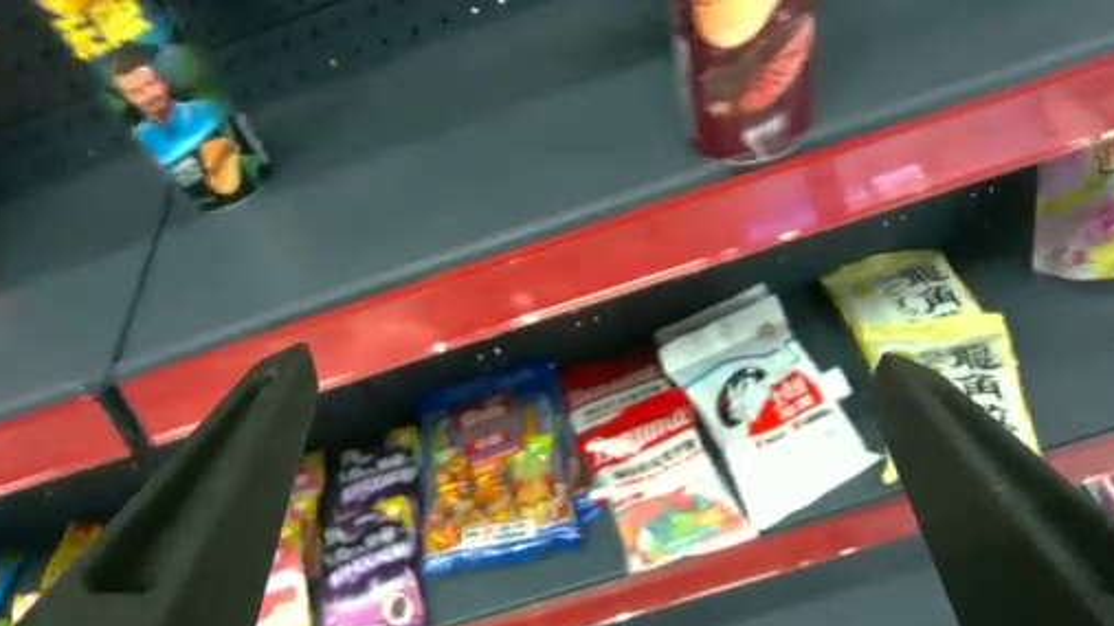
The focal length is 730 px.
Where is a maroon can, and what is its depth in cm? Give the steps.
Position in the image: (743, 36)
Edges: (682, 82), (807, 82)
Apparent span = 807 − 682 = 125 px
Real span ≈ 6.0 cm
Depth = focal length × real span / apparent span = 730 × 6.0 / 125 = 35.0 cm
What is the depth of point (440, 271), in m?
0.391
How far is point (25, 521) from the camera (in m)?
0.947
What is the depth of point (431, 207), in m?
0.431
